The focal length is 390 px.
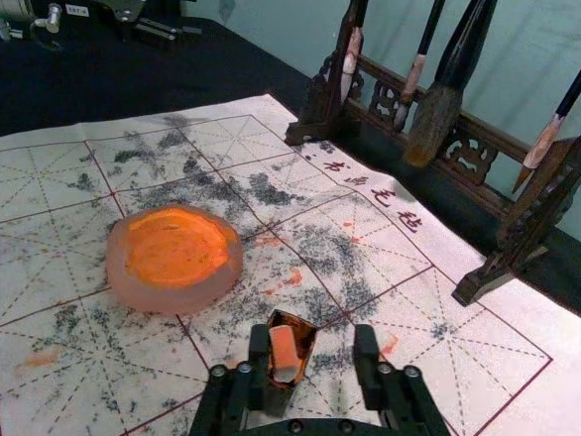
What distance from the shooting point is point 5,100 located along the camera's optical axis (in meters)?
0.438

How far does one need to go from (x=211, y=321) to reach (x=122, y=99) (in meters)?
0.350

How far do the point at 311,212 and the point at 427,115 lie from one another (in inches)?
4.87

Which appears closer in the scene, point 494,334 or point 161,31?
point 494,334

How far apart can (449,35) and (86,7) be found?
1.205 ft

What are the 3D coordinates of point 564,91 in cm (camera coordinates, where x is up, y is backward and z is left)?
(11.7, -35.4, -25.3)

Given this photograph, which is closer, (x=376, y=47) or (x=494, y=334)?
(x=494, y=334)

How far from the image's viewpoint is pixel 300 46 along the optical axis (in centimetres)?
62.5

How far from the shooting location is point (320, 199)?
364 mm

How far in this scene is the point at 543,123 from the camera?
375mm

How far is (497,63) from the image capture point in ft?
1.292

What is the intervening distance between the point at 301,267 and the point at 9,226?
223 millimetres

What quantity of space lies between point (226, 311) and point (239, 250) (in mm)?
48

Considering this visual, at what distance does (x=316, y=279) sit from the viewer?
287 mm

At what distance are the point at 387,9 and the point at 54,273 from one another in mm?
467

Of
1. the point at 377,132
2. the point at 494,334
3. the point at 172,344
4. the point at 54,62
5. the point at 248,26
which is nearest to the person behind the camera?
the point at 172,344

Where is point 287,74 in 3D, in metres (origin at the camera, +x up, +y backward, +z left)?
(0.227, -0.617, 0.005)

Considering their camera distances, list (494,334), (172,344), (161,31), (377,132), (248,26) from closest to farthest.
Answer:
(172,344)
(494,334)
(161,31)
(377,132)
(248,26)

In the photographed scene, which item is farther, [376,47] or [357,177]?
[376,47]

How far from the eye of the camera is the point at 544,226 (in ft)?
0.921

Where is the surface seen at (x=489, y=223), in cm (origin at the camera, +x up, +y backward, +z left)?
(-0.5, -36.7, -18.9)

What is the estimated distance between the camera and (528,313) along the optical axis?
28.7 centimetres

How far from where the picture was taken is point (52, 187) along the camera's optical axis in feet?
1.096
